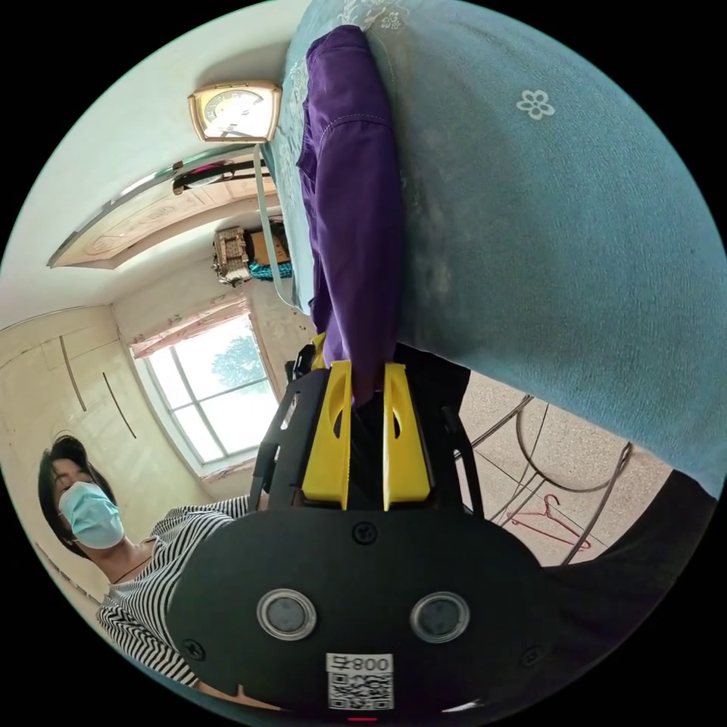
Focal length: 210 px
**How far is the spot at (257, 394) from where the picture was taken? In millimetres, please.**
About 3916 millimetres.

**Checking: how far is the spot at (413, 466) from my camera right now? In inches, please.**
About 2.7 inches.

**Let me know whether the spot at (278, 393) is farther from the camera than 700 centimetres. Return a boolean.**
False

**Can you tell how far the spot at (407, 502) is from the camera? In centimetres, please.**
About 6.0 centimetres.

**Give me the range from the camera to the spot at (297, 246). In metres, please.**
About 0.698 metres.

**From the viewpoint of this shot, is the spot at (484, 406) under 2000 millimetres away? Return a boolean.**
True

